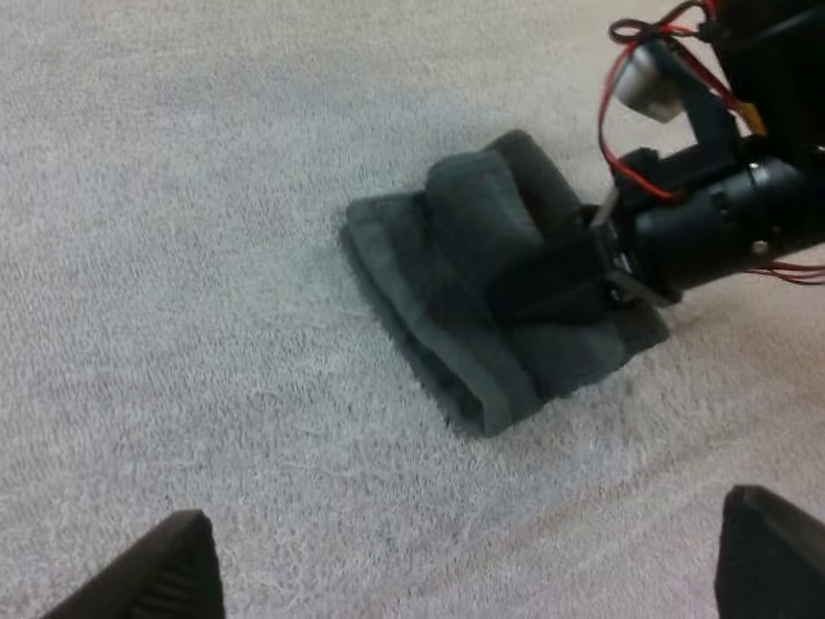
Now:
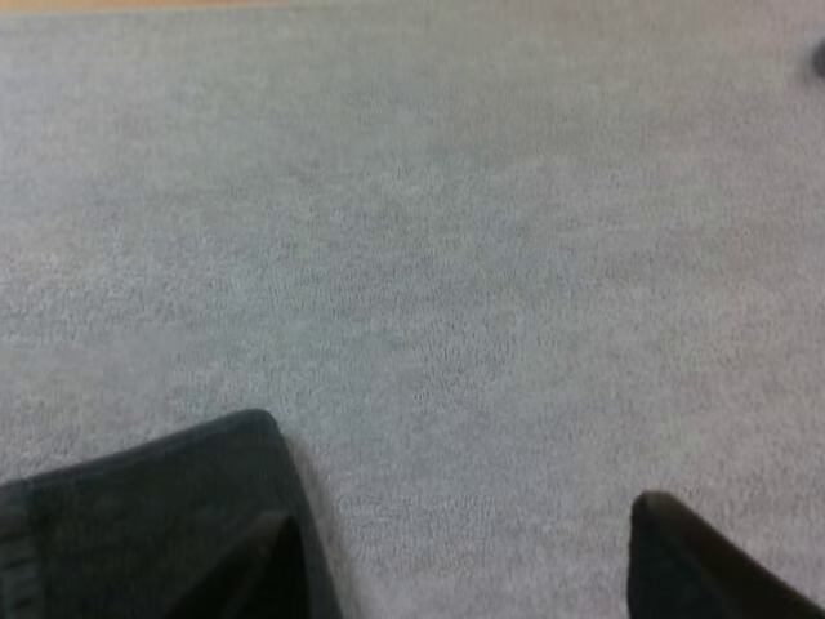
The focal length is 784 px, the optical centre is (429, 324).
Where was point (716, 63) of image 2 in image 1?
out of view
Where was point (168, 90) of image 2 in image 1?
out of view
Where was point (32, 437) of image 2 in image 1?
out of view
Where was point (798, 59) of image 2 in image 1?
out of view
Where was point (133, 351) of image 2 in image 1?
out of view
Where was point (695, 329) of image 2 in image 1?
[266, 162]
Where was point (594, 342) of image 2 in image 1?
[149, 181]
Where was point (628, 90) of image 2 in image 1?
out of view
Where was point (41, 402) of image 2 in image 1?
out of view
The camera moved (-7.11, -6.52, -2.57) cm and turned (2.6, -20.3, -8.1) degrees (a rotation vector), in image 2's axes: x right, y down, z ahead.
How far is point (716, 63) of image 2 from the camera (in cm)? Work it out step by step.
Same point in image 1: out of view, so can't triangulate
Estimated depth: about 49.5 cm
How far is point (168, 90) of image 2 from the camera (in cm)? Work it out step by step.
Same point in image 1: out of view, so can't triangulate
Estimated depth: about 42.1 cm
